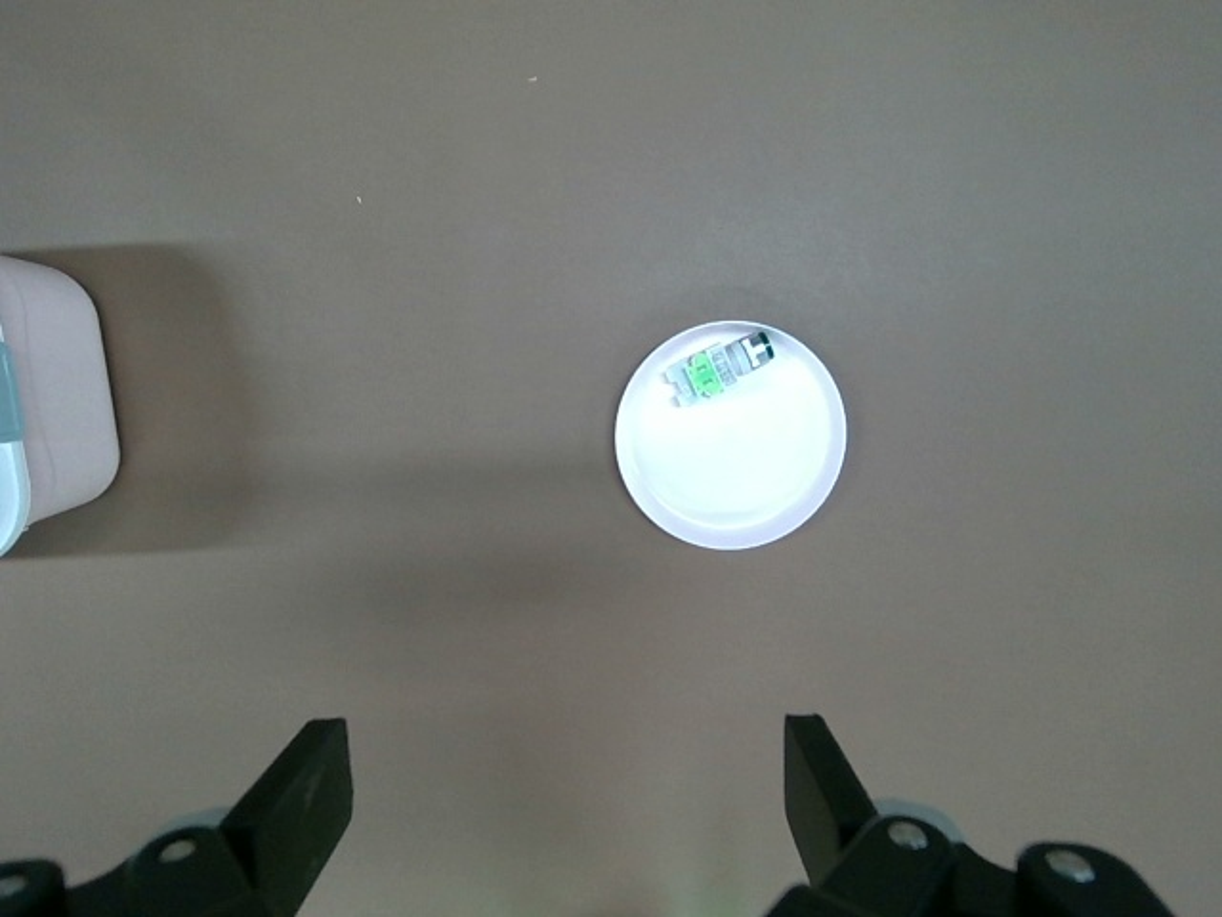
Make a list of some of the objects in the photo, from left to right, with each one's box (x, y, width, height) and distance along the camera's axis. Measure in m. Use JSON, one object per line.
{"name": "white plastic container", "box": [0, 256, 120, 300], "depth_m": 0.542}
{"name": "white round plate", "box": [615, 321, 231, 229], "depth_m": 0.608}

